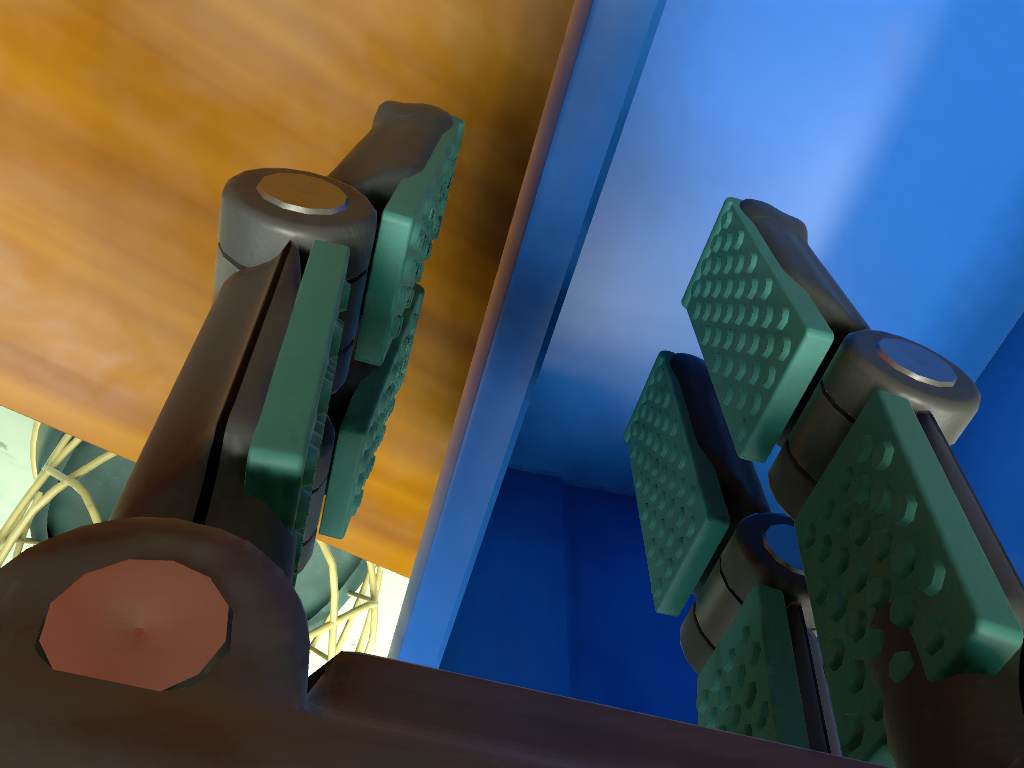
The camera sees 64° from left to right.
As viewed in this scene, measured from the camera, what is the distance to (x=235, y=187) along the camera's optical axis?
8.2 centimetres

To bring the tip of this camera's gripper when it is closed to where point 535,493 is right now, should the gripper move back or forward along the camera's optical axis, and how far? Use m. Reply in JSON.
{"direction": "forward", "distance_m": 0.203}

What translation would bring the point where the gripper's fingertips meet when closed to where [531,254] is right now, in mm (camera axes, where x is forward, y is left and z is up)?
(6, 3, 15)

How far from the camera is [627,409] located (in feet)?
1.07

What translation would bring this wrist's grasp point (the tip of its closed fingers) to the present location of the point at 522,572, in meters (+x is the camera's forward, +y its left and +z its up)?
(0.170, 0.003, -0.076)

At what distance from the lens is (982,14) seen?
250 millimetres

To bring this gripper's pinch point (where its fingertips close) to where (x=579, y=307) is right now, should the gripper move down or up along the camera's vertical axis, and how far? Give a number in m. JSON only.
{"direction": "up", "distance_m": 0.021}

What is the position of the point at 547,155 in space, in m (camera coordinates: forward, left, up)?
(0.126, -0.005, 0.035)

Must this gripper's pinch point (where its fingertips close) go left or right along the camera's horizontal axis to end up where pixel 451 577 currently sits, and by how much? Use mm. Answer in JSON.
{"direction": "left", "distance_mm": 19}

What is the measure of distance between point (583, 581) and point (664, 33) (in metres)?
0.19

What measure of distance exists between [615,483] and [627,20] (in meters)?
0.25

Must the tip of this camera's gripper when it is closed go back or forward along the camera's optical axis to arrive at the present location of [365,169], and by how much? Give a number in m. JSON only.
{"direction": "back", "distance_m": 0.031}

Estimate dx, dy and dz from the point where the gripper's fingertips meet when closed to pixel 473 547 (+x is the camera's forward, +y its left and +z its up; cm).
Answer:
(4.2, 1.4, -4.1)

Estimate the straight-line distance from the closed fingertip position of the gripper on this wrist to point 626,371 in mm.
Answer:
193

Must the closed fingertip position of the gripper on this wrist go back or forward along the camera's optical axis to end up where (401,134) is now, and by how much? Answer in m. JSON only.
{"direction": "back", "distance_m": 0.018}

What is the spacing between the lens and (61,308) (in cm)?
29.6

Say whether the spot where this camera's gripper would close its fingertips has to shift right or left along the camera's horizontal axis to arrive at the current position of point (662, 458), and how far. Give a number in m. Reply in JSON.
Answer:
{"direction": "right", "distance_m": 0.018}

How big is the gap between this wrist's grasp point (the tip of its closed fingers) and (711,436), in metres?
0.03

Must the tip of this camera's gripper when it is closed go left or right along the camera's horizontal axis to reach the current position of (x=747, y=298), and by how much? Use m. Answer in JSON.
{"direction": "right", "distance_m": 0.027}

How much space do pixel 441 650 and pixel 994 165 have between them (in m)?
0.24
